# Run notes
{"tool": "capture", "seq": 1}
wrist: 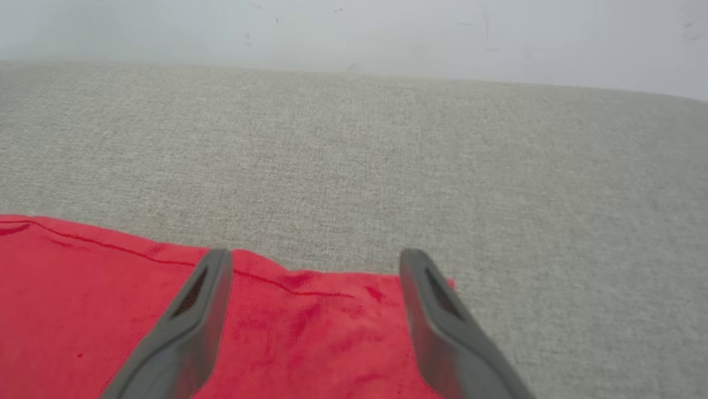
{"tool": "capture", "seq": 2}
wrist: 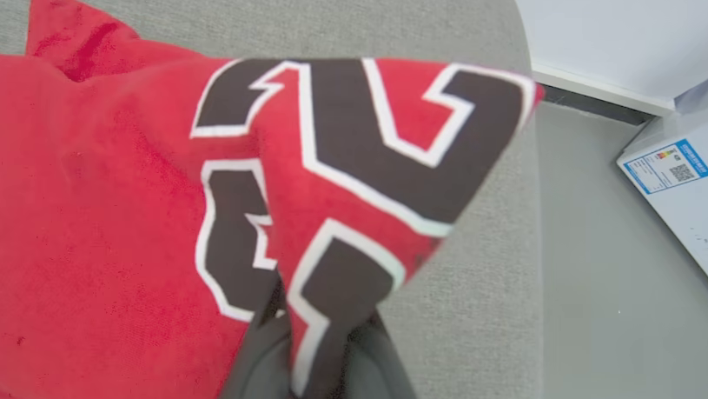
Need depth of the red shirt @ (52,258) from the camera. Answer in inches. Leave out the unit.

5.7

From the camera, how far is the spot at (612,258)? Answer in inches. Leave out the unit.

35.6

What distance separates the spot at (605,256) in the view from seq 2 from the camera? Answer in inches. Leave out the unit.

35.4

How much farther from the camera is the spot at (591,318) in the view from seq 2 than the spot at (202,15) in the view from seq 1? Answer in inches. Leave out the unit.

13.4

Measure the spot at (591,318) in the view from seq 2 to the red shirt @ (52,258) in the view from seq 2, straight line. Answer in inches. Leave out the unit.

36.4

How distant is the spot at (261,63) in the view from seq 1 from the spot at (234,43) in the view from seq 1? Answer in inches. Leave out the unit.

1.6

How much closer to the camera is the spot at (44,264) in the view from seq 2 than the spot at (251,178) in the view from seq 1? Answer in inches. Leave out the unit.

3.3

